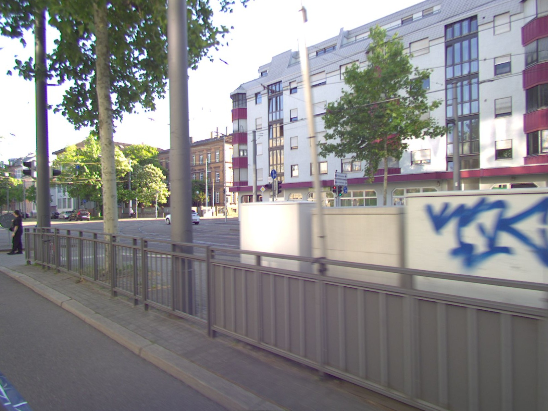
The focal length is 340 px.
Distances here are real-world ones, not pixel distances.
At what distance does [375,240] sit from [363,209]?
93.9ft

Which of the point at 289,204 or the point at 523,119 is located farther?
the point at 289,204

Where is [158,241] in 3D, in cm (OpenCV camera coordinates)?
(-675, 202, 1965)

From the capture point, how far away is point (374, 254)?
2.63 metres

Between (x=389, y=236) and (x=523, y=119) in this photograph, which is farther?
(x=523, y=119)

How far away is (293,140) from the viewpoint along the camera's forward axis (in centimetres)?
3469

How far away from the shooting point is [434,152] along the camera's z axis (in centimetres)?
2604

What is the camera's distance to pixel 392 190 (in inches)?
1107

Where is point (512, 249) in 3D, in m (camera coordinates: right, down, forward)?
(1.38, 0.25, 2.03)

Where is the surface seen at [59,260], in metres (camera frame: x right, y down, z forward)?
(-4.39, 1.09, 6.85)

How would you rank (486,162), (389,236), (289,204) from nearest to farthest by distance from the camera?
(389,236) → (486,162) → (289,204)

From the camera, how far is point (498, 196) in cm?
2613

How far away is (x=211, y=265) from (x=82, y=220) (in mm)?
45065

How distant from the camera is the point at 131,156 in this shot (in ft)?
234

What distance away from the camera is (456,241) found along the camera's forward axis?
7.27 feet

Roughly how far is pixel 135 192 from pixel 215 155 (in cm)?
1759

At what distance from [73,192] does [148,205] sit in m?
16.0

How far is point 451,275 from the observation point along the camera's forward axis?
8150 millimetres

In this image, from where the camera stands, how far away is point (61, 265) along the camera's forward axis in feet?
22.2

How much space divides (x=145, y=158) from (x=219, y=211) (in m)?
18.9

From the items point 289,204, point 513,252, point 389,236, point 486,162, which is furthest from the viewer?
point 289,204

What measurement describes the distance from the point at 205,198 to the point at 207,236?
51625 mm
